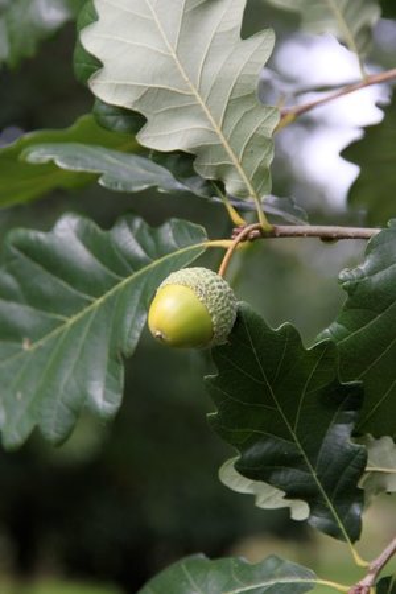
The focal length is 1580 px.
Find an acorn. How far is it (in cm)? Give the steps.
Position in the image: (193, 309)
Edge pixels: (149, 326), (234, 295)
Size in pixels = √((234 − 149)² + (326 − 295)²) = 90 px
Real size ≈ 2.4 cm
Depth = focal length × real size ÷ size in pixels = 1580 × 2.4 ÷ 90 = 42.1 cm
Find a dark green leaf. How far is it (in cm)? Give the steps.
Position in the image: (292, 420)
Edge pixels: (239, 309), (355, 539)
Size in pixels = √((355 − 239)² + (539 − 309)²) = 258 px
Real size ≈ 7.2 cm
Depth = focal length × real size ÷ size in pixels = 1580 × 7.2 ÷ 258 = 44.1 cm
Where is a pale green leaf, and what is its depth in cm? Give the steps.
Position in the image: (110, 166)
Edge pixels: (27, 149), (203, 189)
Size in pixels = √((203 − 27)² + (189 − 149)²) = 180 px
Real size ≈ 6.1 cm
Depth = focal length × real size ÷ size in pixels = 1580 × 6.1 ÷ 180 = 53.5 cm
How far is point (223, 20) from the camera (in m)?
0.45
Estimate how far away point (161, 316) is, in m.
0.42
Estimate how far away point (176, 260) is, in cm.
49.7
